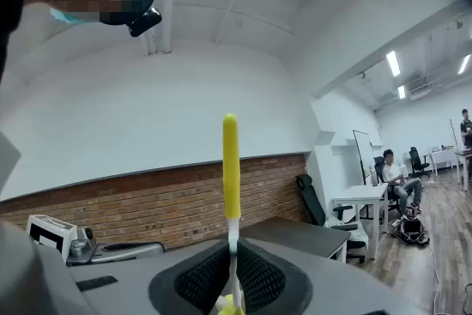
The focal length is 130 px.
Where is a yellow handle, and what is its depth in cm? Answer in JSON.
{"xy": [232, 168], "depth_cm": 10.1}
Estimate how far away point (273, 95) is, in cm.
142.5
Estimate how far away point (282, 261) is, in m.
0.07
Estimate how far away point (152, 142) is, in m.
0.91
